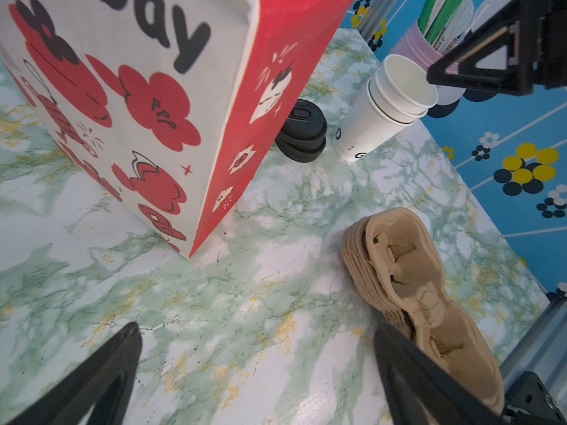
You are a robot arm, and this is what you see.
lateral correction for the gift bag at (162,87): left
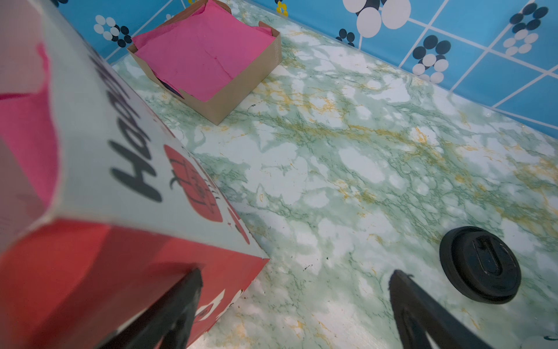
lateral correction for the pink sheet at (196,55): left
